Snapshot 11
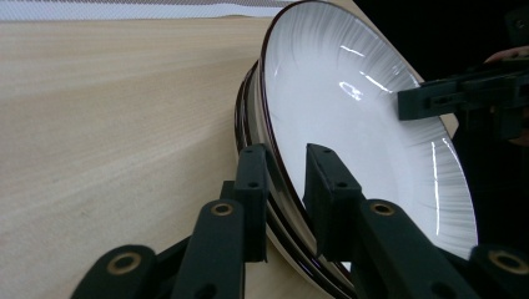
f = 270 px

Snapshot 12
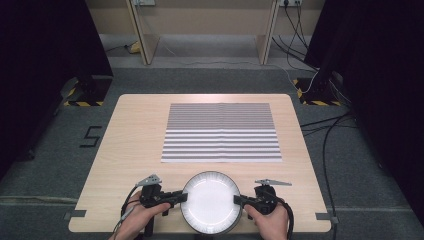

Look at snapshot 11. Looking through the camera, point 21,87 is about one hundred twenty-three millimetres away.
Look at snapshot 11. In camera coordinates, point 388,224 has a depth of sixty-one millimetres.
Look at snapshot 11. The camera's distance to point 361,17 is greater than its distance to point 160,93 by two hundred ninety-seven millimetres.
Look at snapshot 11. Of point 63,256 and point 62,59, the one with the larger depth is point 62,59.
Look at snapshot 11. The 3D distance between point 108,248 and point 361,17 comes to four hundred ninety-five millimetres.
